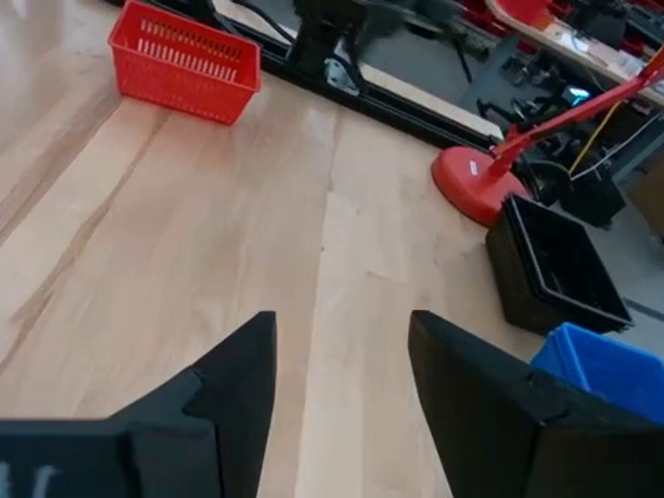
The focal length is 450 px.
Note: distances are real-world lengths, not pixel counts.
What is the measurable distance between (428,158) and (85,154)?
449 millimetres

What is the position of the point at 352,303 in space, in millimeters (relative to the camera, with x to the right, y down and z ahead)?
(17, 48, 401)

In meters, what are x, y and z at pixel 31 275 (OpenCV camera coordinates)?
(-0.202, 0.018, 0.286)

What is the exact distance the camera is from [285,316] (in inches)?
14.12

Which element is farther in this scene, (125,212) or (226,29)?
(226,29)

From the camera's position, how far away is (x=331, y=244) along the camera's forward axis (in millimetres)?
440

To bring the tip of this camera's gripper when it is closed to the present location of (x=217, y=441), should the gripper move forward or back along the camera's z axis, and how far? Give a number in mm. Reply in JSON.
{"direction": "back", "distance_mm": 54}

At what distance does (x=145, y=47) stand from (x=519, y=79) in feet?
12.43

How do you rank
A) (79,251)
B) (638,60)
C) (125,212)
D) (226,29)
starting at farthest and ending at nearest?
(638,60) → (226,29) → (125,212) → (79,251)

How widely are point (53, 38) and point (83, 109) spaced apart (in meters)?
0.13

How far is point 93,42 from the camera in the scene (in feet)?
1.61

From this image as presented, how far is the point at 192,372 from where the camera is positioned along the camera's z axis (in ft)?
0.23

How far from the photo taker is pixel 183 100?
46.2cm

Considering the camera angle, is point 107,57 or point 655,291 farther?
point 655,291

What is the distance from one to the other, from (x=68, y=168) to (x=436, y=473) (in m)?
0.38

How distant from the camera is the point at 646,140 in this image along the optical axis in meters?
2.88

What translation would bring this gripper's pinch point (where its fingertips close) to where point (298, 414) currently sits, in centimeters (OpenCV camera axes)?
(-2.7, 9.5, 19.9)

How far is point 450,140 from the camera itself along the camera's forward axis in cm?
68.0

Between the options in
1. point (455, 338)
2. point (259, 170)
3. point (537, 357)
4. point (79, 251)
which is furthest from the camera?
point (259, 170)

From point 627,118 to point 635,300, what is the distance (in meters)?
1.45

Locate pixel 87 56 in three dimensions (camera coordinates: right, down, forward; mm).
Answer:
(-267, -211, 471)

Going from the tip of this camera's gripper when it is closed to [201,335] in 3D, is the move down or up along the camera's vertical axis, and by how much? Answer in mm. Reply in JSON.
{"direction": "down", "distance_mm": 42}

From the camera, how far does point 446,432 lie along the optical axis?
0.284 feet

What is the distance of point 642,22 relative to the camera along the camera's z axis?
2.84 meters

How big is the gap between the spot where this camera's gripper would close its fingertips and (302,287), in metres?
0.28

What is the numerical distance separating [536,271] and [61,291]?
0.41 m
